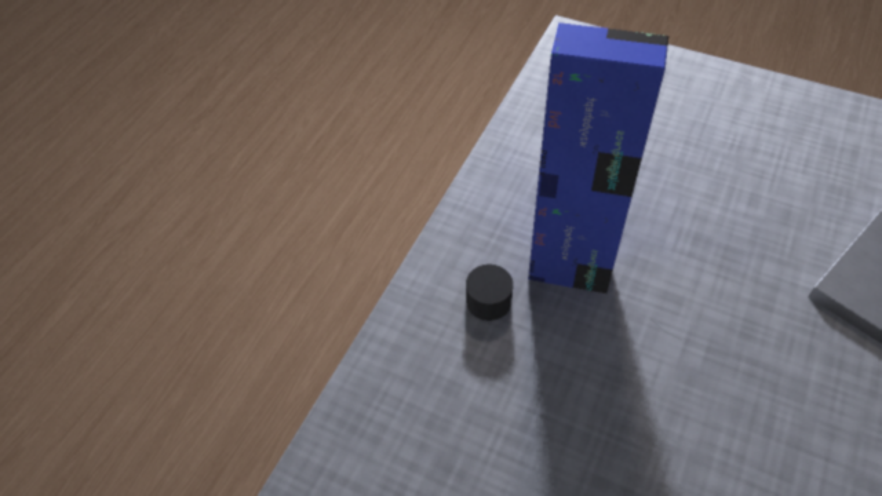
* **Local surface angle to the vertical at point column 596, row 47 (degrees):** 90
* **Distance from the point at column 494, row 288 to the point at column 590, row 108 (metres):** 0.139
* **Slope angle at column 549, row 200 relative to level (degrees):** 90
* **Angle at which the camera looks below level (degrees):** 54
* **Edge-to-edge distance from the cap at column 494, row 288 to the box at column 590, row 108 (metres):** 0.015
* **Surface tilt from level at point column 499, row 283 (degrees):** 0
